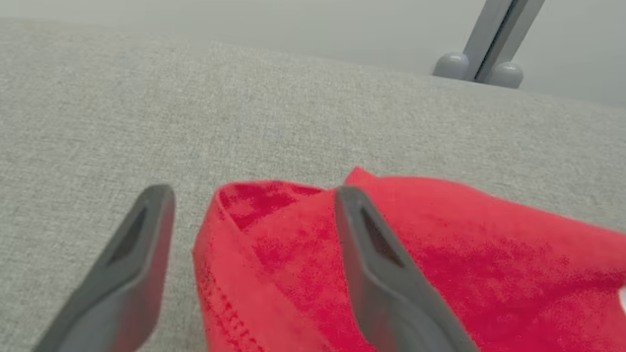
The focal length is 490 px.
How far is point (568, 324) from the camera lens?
0.525 ft

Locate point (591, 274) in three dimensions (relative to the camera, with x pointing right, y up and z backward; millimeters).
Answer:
(87, -31, -159)

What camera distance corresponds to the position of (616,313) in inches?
6.33

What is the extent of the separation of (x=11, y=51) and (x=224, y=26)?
361 mm

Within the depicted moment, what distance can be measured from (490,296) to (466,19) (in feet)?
1.669

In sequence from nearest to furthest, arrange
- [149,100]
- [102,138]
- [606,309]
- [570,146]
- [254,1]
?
[606,309]
[102,138]
[149,100]
[570,146]
[254,1]

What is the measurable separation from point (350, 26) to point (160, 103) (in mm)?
401

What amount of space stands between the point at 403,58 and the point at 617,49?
0.254 meters

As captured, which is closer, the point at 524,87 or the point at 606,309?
the point at 606,309

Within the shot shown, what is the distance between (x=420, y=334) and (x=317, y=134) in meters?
0.193

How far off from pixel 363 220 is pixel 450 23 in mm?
564

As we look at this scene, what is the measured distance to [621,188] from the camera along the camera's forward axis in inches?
10.60

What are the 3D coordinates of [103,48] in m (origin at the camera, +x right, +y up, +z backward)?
(-0.140, 0.085, -0.309)

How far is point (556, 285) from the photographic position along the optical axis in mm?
160

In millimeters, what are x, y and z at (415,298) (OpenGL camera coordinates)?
(16, -20, -79)

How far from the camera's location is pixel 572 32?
0.600 meters

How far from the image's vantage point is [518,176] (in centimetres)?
26.1

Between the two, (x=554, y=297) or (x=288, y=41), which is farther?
(x=288, y=41)

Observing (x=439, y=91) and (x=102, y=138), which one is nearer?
(x=102, y=138)

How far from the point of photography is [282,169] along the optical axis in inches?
9.23

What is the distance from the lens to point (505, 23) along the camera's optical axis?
0.613m

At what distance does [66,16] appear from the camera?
0.625m

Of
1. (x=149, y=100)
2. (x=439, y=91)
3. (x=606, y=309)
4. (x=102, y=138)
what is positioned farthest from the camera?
(x=439, y=91)
